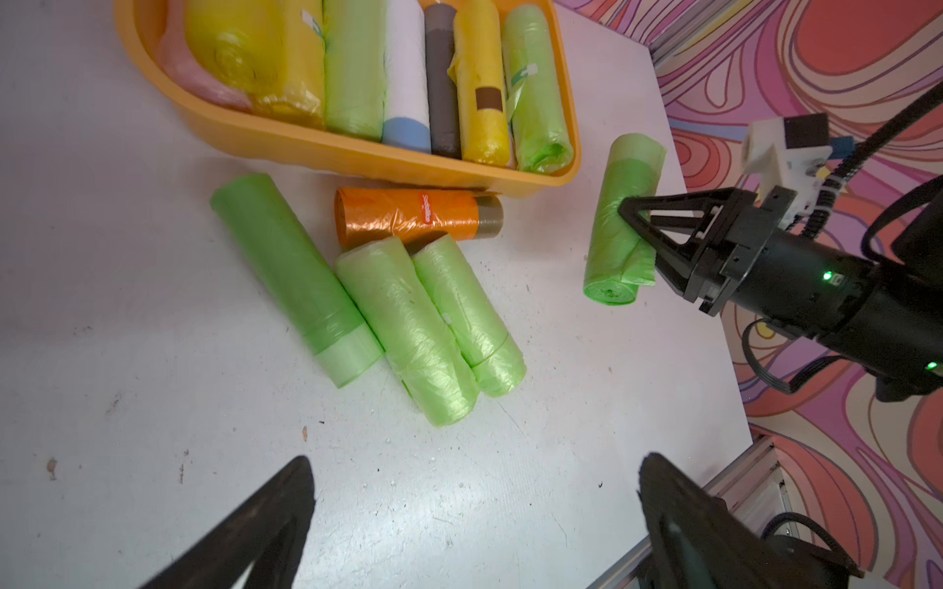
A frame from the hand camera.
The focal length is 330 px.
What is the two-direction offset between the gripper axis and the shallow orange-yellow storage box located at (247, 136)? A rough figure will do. left: 14 cm and up: 8 cm
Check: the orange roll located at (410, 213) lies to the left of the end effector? yep
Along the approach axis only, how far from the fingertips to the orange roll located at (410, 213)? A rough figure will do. 20 cm
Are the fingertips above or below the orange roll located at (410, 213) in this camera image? below
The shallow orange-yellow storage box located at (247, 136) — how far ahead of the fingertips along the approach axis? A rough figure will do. 16 cm
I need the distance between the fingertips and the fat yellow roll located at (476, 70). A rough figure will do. 29 cm
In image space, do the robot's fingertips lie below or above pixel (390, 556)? above
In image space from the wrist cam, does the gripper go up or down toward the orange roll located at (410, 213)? up
